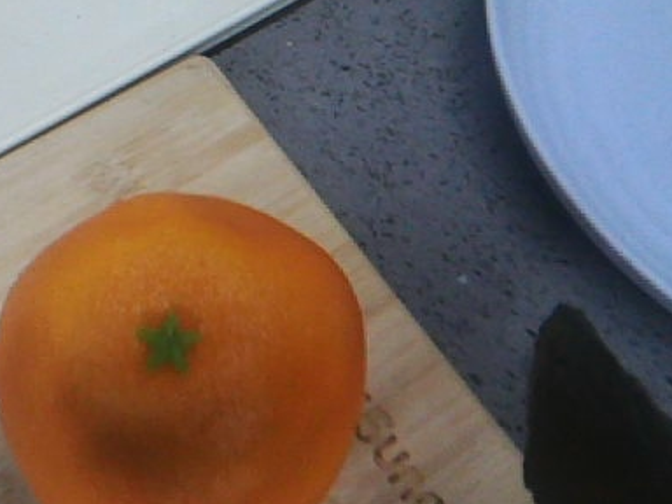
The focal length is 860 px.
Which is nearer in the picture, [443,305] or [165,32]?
[443,305]

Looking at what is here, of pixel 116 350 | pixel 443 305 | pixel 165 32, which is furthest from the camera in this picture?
pixel 165 32

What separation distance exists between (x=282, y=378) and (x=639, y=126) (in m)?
0.15

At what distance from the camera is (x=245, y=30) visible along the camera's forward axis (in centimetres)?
26.5

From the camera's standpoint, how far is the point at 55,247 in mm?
171

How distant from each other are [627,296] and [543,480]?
0.14 metres

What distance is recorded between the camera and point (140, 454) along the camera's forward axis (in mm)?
146

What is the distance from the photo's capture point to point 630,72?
26.4 centimetres

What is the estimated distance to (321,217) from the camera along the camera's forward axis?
0.22 meters

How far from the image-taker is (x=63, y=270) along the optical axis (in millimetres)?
161

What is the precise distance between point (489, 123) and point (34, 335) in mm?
152

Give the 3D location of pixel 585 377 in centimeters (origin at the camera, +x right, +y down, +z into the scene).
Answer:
(2.7, 1.3, 9.6)

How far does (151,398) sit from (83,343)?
0.056 feet

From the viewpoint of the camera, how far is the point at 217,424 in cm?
14.7

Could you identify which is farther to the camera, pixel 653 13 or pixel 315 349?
pixel 653 13

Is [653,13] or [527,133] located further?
[653,13]

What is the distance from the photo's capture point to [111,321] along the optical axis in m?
0.15

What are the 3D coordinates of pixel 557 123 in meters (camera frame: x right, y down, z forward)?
(0.063, -0.037, 0.251)

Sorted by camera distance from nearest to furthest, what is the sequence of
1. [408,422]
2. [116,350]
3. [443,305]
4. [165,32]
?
[116,350] < [408,422] < [443,305] < [165,32]

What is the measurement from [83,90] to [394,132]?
9.1 cm

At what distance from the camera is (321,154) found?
0.24m

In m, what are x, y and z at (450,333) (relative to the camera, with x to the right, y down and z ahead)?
(0.029, 0.021, 0.227)

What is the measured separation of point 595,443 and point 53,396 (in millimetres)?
97
